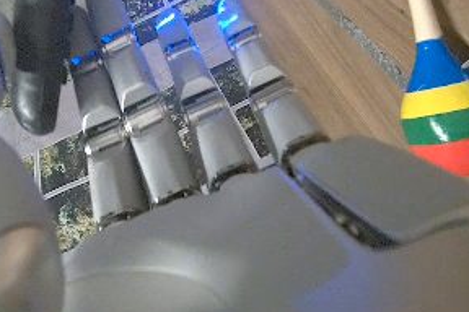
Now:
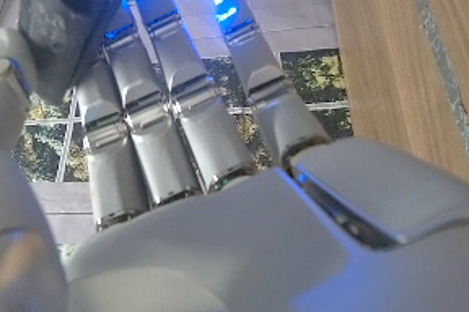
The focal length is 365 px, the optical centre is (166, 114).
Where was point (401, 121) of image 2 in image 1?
[316, 65]
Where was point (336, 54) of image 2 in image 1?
hidden
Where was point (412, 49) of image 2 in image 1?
[300, 6]
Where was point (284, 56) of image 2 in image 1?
[213, 71]
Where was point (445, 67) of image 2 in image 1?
[324, 1]
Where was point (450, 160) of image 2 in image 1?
[357, 64]
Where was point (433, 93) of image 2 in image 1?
[326, 25]
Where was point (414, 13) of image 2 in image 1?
out of view
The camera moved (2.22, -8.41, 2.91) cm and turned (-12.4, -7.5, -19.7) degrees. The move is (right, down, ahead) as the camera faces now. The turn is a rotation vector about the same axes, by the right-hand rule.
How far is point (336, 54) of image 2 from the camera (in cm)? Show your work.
In image 1: hidden, so can't triangulate
Estimated depth ≈ 65.6 cm
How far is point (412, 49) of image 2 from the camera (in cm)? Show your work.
In image 1: (300, 6)
Lens distortion: small, but non-square pixels can throw off triangulation
Estimated depth ≈ 38.3 cm
